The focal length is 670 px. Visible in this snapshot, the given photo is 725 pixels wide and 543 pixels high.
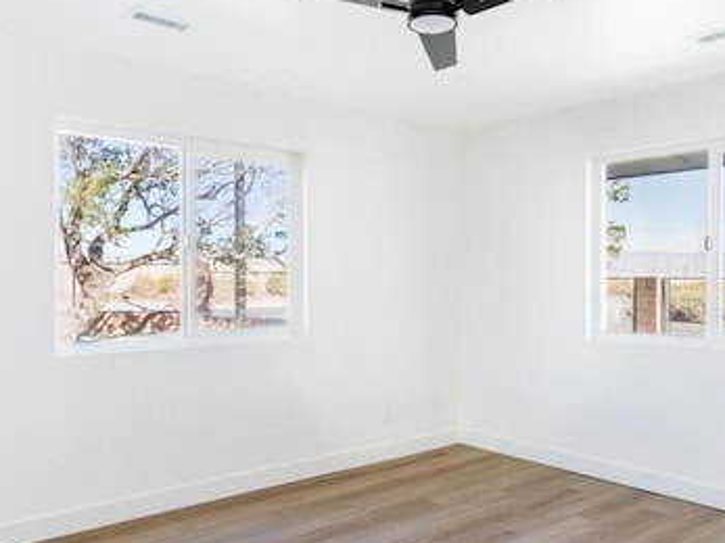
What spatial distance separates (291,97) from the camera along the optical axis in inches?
170

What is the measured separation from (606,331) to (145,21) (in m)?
3.33

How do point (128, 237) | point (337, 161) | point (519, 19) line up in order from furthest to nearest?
point (337, 161), point (128, 237), point (519, 19)

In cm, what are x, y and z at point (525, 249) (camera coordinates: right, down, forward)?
(118, -15, 482)

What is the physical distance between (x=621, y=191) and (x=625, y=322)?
87cm

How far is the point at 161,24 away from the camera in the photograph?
318cm

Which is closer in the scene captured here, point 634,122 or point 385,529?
point 385,529

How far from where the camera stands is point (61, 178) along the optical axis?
11.7ft

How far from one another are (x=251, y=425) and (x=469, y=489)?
55.5 inches

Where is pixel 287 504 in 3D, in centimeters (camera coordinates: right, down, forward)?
(-44, 136, 386)

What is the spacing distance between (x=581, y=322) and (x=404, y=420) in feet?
4.84

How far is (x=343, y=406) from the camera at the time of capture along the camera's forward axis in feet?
15.0

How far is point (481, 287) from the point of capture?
16.8 feet

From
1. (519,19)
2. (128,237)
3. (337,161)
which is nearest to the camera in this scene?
(519,19)

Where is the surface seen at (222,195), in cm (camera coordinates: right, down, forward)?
(-85, -46, 414)

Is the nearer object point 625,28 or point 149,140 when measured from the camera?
point 625,28

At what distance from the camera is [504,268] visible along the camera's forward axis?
496cm

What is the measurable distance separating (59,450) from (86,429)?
0.52 ft

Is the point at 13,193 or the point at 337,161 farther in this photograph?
the point at 337,161

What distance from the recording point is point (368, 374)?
473 centimetres

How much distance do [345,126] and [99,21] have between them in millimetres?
1817

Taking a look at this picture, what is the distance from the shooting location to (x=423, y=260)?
508 cm

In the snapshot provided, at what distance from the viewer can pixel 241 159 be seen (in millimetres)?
4219
